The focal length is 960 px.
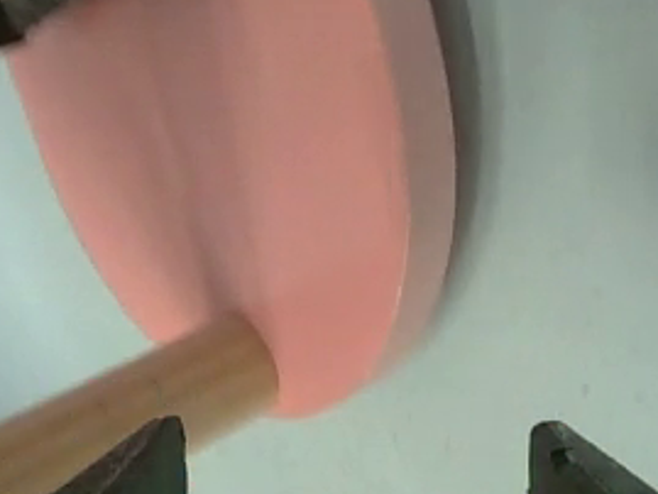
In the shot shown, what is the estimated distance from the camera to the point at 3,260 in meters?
0.487

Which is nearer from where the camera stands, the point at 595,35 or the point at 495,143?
the point at 595,35

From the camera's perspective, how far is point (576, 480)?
113 millimetres

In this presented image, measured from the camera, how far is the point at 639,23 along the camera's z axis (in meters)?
0.179

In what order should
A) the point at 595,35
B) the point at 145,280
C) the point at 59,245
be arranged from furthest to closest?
the point at 59,245, the point at 145,280, the point at 595,35

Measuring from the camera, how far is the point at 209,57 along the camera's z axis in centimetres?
23.6

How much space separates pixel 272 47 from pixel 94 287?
0.223 metres

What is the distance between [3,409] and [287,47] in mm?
441

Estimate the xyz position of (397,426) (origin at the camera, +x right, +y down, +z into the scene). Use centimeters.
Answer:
(2.0, 5.3, 28.0)

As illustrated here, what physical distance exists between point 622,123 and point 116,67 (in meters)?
0.145

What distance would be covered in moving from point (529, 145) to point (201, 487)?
0.250 m

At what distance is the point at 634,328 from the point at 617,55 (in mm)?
58

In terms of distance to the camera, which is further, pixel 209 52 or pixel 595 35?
pixel 209 52

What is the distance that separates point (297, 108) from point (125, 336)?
0.215m

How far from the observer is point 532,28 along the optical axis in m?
0.197

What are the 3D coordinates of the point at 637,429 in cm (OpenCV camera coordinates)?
(7.0, 4.1, 21.1)

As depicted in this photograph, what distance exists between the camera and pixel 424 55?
0.198m

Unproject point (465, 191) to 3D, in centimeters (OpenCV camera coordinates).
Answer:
(3.2, -1.3, 22.6)

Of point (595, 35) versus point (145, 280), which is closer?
point (595, 35)

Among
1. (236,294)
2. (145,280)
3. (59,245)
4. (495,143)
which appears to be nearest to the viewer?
(495,143)

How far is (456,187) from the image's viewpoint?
22.7cm

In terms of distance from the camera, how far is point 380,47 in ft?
0.632

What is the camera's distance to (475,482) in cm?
26.0
